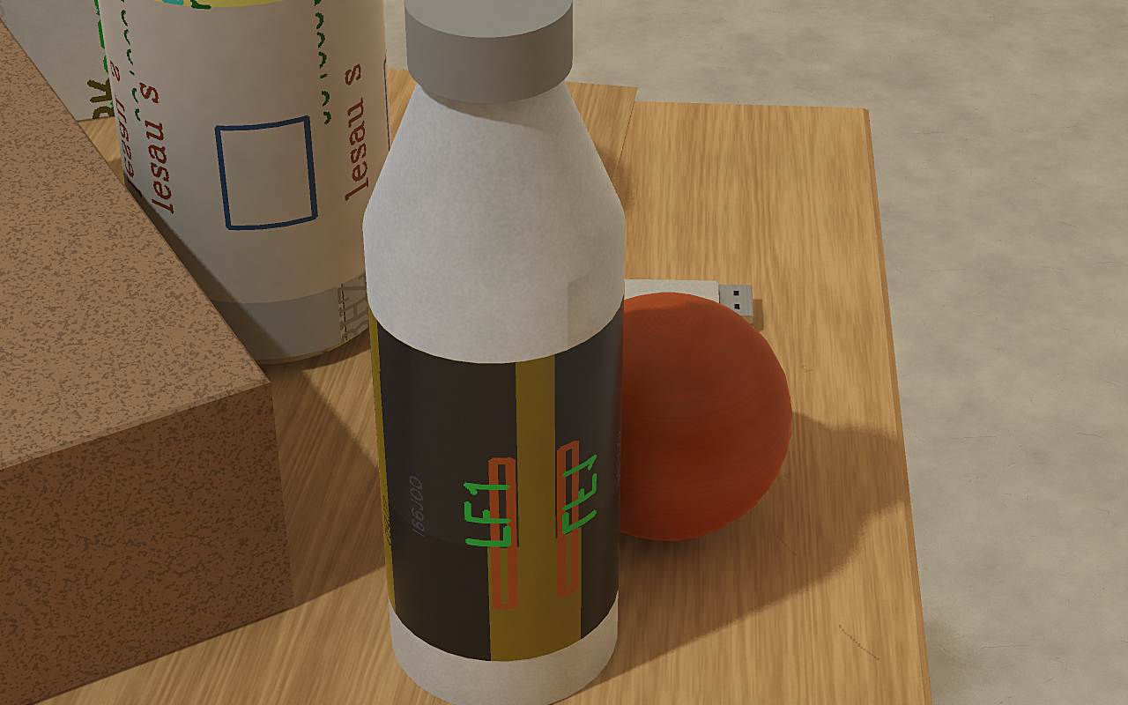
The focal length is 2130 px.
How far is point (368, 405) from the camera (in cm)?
53.5
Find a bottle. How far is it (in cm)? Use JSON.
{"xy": [497, 361], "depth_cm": 39.5}
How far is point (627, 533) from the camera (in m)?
0.484
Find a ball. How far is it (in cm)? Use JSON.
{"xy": [696, 417], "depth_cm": 45.8}
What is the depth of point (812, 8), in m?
2.191
